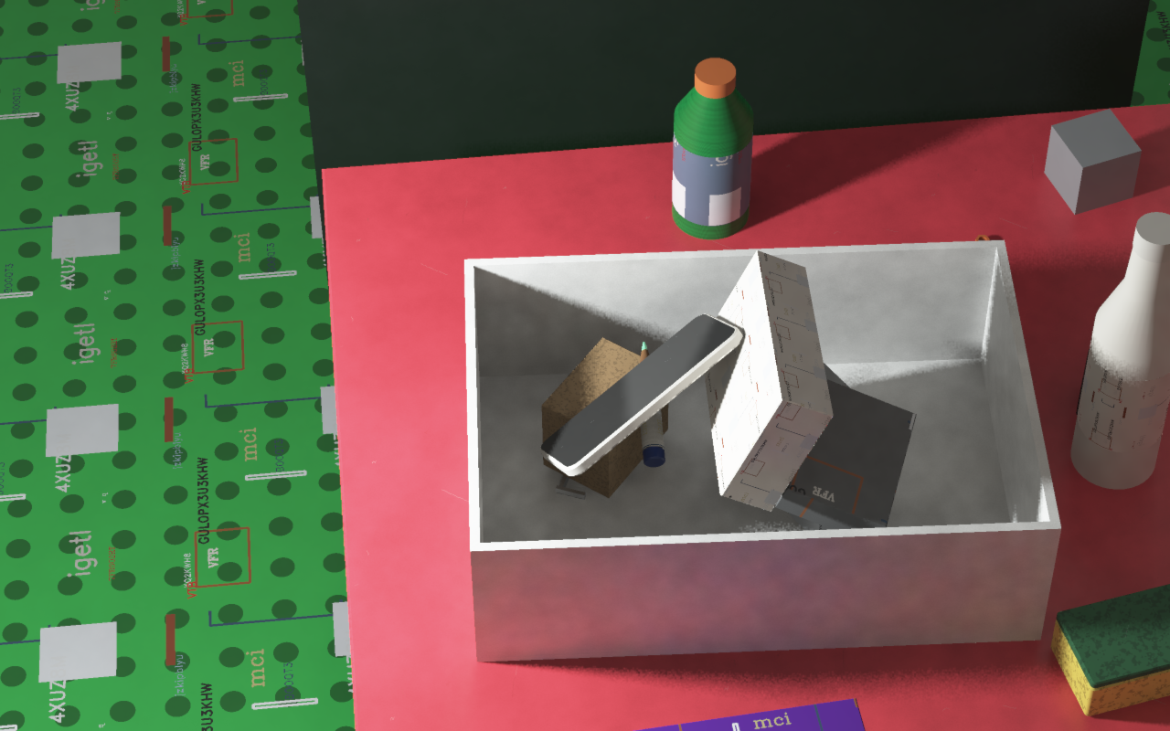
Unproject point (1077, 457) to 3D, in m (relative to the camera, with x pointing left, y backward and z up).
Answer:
(-0.348, -2.011, -0.065)

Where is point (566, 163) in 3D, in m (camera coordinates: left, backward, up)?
(0.015, -2.231, 0.159)

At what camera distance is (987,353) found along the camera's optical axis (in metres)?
2.05

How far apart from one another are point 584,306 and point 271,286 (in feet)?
3.54

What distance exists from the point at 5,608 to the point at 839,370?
1043mm

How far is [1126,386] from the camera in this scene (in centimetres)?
192.7

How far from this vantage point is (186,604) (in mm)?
2768

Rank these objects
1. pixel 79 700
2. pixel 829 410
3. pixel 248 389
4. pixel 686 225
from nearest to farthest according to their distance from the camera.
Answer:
pixel 829 410
pixel 686 225
pixel 79 700
pixel 248 389

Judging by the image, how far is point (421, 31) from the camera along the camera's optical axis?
7.636ft

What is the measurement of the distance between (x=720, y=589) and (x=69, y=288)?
1.37m

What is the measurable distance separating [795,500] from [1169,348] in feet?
0.90

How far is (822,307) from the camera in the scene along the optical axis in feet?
6.69

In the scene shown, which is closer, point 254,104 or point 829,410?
point 829,410

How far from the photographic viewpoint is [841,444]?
1.89 meters

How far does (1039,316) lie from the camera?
2118 mm

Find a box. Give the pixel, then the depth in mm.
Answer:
[767,384], 1830 mm

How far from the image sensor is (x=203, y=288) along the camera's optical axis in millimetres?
3051
